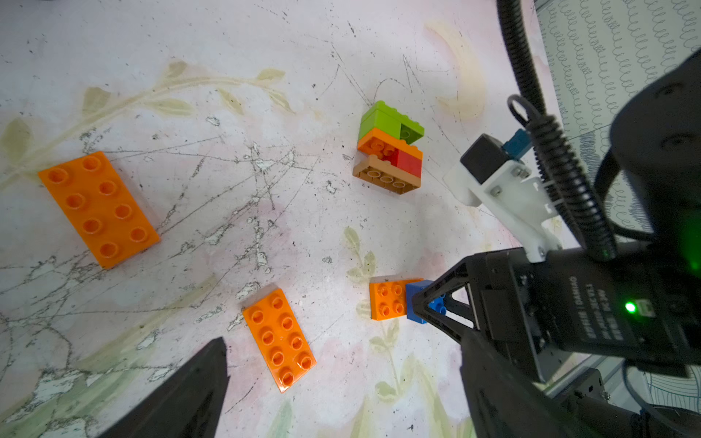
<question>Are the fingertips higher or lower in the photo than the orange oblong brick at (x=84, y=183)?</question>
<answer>lower</answer>
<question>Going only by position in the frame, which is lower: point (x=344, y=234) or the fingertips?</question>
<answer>the fingertips</answer>
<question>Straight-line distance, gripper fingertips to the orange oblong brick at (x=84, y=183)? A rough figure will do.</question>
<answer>18 centimetres</answer>
